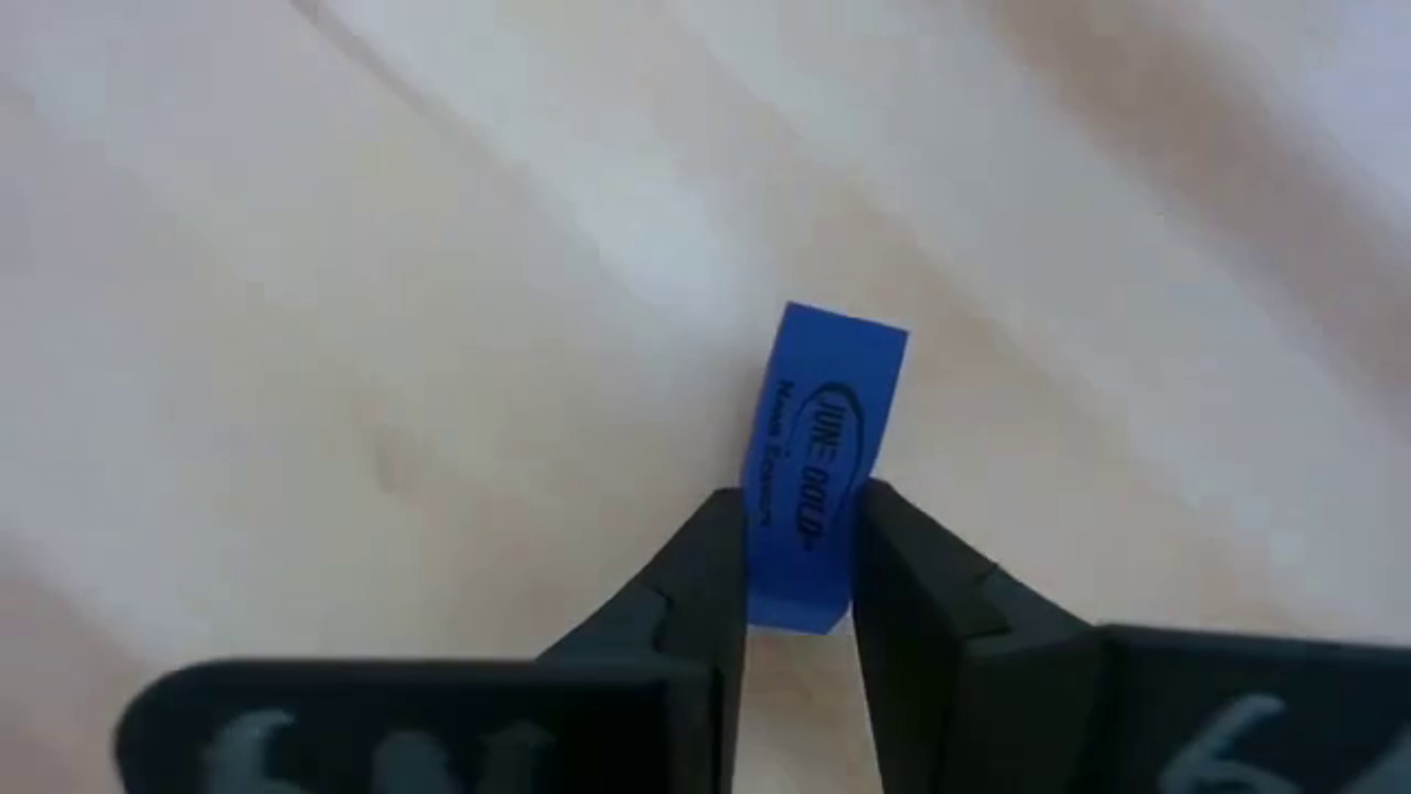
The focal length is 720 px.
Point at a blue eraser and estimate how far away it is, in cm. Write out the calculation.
Location: (819, 453)
Opposite edges: (777, 628), (844, 315)
Apparent size = √((844 − 777)² + (628 − 315)²) = 320 px
True size ≈ 4.7 cm
Distance = focal length × true size ÷ apparent size = 720 × 4.7 ÷ 320 = 10.6 cm
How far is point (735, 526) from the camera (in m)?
0.089
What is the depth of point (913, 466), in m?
0.126
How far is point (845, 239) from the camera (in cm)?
13.1
